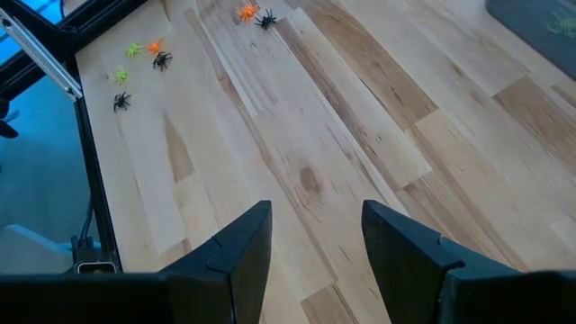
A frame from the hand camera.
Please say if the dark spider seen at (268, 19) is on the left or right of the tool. left
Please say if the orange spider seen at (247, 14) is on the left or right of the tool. left
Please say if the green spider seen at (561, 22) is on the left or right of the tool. right
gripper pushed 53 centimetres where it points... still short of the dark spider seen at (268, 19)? no
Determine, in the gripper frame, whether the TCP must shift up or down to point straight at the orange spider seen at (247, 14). up
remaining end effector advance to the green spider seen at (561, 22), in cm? 21.5 centimetres
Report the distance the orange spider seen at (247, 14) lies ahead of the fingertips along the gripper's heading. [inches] 14.7 inches
